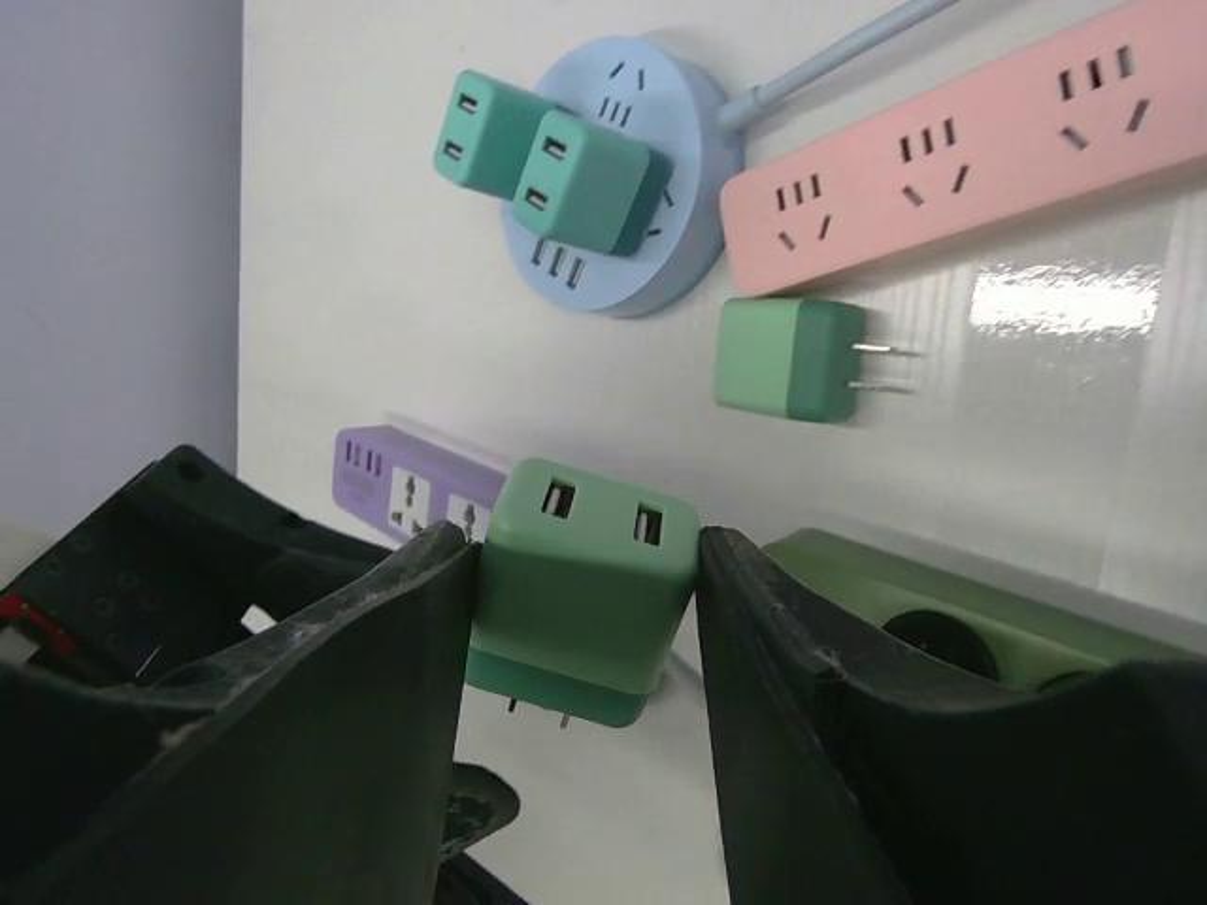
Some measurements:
1. Judging by the image, how wide do you think the green plug located at <589, 555> is?
[1] 0.037 metres
[2] 0.027 metres
1
2. Which would the camera see as farther away: the pink power strip or the green plug located at <589, 555>?
[1] the green plug
[2] the pink power strip
2
